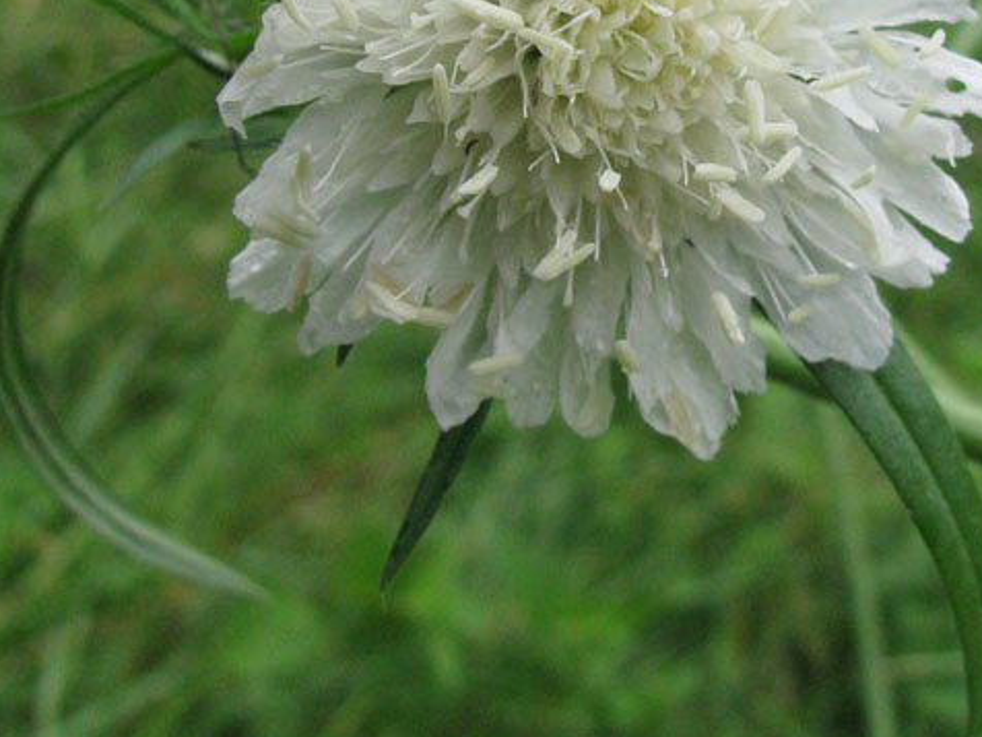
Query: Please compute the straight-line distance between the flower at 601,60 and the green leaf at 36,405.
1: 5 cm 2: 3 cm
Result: 1
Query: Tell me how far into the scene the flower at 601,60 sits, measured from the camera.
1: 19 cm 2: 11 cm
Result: 2
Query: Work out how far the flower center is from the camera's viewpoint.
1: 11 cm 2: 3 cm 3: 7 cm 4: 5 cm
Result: 1
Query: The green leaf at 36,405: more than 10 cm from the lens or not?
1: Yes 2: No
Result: 1
